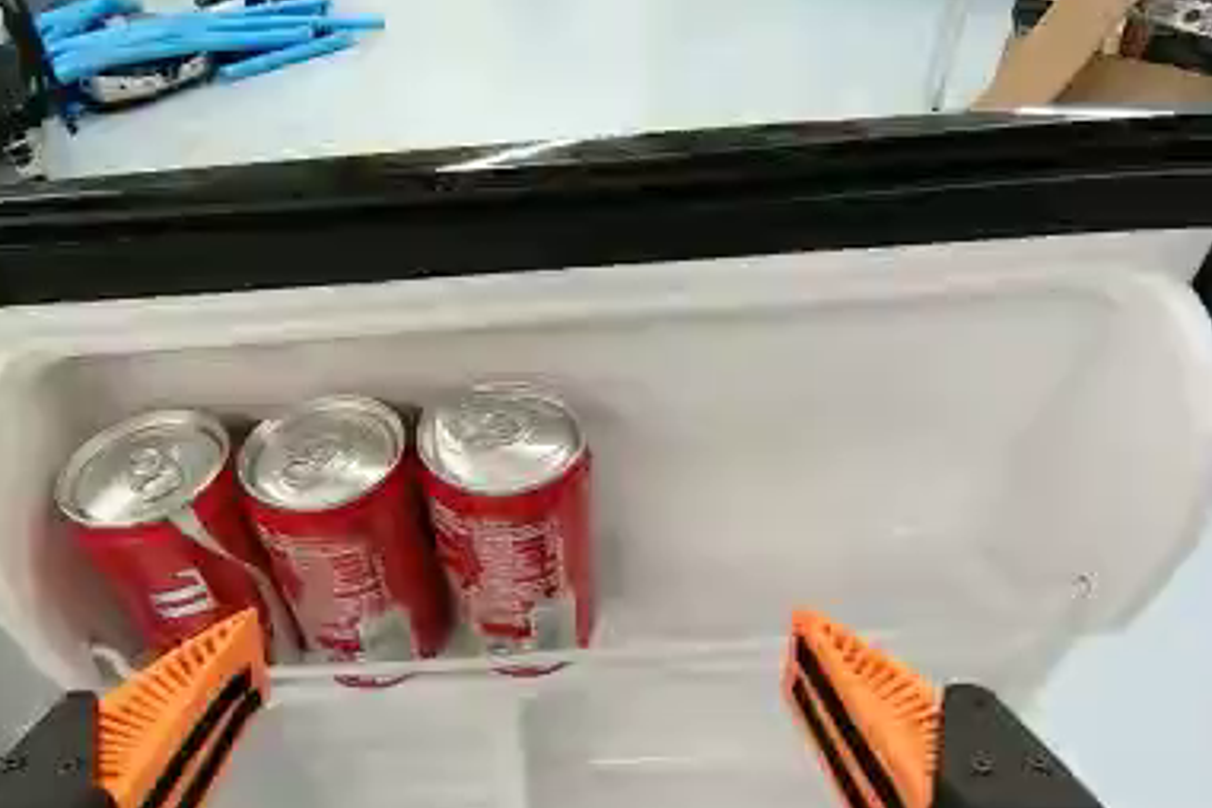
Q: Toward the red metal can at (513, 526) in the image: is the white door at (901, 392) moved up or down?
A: down
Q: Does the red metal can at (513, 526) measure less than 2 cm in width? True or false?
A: false
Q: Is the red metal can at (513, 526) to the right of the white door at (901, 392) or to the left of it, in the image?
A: left
